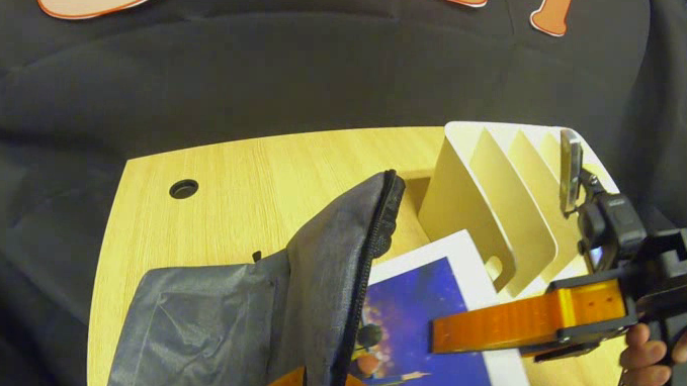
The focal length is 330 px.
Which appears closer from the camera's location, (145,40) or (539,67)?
(145,40)

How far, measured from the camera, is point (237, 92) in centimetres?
55.6

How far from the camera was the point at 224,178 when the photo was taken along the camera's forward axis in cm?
61.5

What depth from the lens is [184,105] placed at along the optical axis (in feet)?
1.76

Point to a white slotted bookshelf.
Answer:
(506, 196)

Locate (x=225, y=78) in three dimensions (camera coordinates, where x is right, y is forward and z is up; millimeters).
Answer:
(-204, 526, 243)

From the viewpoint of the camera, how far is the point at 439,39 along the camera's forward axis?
1.933 ft

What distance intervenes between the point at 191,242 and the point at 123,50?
417 millimetres

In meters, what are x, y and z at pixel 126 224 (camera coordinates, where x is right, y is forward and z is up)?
(-0.414, 0.520, -0.055)

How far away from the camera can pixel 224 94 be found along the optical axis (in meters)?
0.55

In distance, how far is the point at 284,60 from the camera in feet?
1.75

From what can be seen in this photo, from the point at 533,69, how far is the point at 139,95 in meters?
0.81

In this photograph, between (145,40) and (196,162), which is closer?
(145,40)

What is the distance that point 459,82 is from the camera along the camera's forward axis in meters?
0.68

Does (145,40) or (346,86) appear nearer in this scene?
(145,40)

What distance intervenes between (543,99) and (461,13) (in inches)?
11.76

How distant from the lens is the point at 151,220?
52.8 centimetres

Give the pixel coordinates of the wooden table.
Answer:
(254, 175)

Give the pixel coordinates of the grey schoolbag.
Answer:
(203, 338)

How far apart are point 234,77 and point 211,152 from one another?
0.719ft
